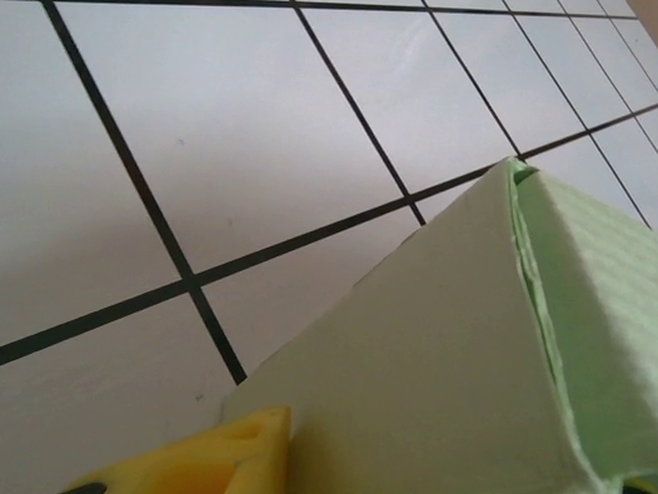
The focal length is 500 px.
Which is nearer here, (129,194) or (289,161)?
(129,194)

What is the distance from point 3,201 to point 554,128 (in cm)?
29.2

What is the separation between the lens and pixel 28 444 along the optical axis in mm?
107

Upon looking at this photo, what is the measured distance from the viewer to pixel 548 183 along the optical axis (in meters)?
0.077

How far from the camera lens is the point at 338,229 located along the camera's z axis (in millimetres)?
177

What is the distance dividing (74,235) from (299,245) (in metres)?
0.066

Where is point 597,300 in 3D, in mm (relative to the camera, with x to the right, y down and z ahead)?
(35, 7, 62)

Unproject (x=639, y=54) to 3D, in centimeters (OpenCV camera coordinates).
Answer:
(30.8, -19.1, 47.5)

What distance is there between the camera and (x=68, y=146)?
13.8 centimetres

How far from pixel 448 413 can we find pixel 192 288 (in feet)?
0.300

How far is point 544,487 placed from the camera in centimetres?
5.2

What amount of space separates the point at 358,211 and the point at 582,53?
1.027 feet

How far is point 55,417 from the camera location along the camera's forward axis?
11.1 centimetres

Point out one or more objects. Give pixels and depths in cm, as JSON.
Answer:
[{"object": "box", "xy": [453, 377], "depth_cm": 6.9}]

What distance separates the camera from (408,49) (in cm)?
25.1

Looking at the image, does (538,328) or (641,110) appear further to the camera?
(641,110)

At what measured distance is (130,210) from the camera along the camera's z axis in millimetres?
140

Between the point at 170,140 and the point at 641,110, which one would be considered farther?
the point at 641,110
